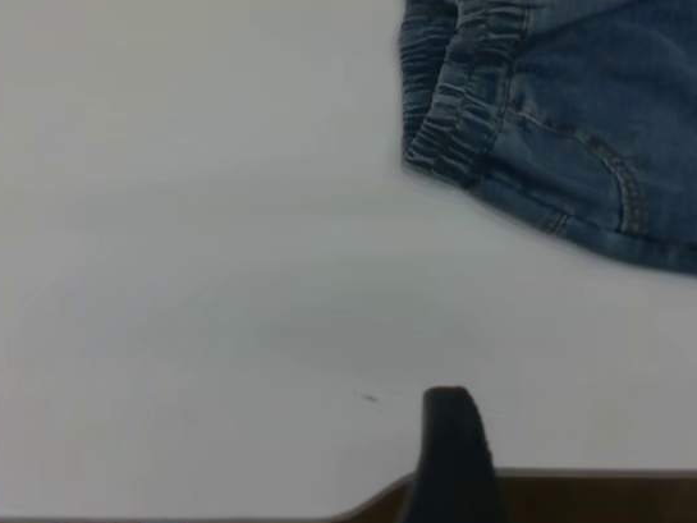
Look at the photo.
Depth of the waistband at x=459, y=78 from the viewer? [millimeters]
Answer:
458 mm
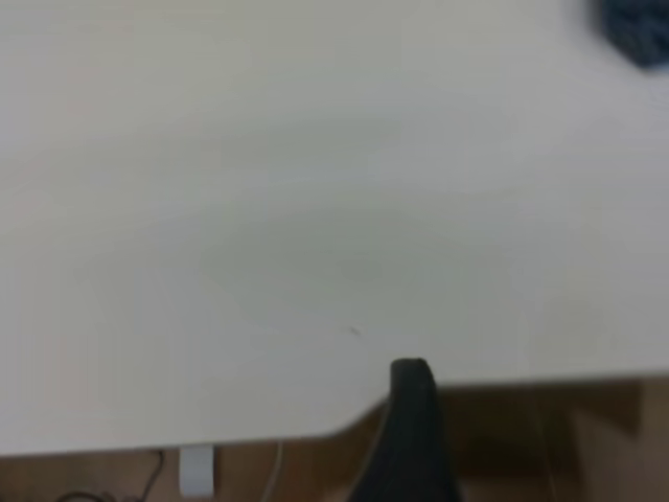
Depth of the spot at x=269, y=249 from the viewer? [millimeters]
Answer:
411 mm
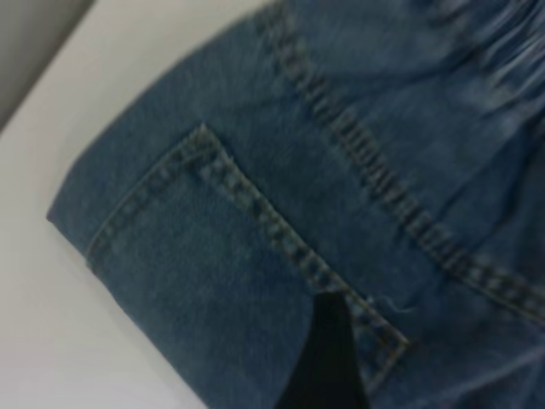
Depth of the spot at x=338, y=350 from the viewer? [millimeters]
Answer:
98 mm
